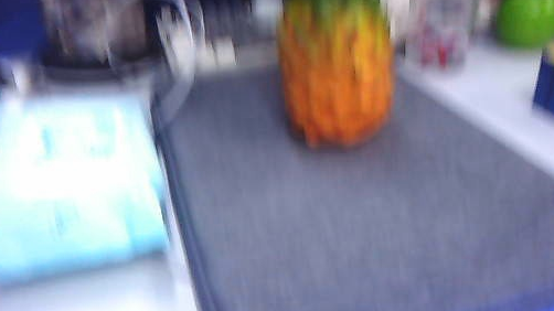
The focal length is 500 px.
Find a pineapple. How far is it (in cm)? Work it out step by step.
Position in the image: (334, 38)
Endpoints: (279, 29), (385, 21)
Size in pixels = √((385 − 279)² + (29 − 21)²) = 106 px
True size ≈ 8.3 cm
Depth = focal length × true size / size in pixels = 500 × 8.3 / 106 = 39.2 cm
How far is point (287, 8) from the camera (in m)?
0.399
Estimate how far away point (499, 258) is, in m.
0.288
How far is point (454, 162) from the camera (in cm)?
38.9
